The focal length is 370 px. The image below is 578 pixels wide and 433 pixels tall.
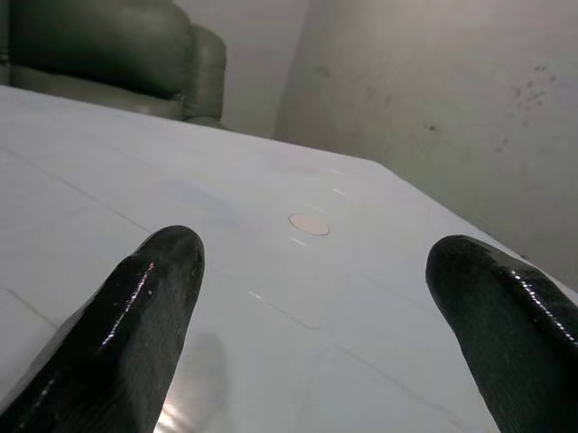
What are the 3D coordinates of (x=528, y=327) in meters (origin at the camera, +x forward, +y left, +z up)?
(0.065, -0.042, -0.020)

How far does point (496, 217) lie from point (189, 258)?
36.48 inches

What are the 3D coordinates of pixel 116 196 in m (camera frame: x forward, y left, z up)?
(0.347, 0.170, 0.020)

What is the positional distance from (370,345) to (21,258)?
245mm

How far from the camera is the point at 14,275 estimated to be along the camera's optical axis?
0.218 m

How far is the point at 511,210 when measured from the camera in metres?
0.847

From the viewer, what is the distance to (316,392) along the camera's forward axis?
0.213m

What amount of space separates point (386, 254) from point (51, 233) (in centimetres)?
32.9

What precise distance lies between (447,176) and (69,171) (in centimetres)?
86.9

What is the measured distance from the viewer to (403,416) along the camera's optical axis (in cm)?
21.7

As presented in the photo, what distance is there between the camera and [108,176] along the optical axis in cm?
38.2

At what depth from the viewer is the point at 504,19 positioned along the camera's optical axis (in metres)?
0.872

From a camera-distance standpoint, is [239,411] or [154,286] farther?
[239,411]

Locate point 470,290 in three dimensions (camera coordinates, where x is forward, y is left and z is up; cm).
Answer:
(8.3, -4.0, -1.7)

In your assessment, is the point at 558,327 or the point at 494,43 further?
the point at 494,43

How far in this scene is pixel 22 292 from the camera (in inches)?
8.19

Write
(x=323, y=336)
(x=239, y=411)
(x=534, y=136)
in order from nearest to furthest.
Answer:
(x=239, y=411) < (x=323, y=336) < (x=534, y=136)

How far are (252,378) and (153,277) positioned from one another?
0.519 feet

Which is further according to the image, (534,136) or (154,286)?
(534,136)

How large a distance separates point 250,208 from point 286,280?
135mm

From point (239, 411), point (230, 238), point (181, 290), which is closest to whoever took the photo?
point (181, 290)

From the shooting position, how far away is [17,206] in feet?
0.926

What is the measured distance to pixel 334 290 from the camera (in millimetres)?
322
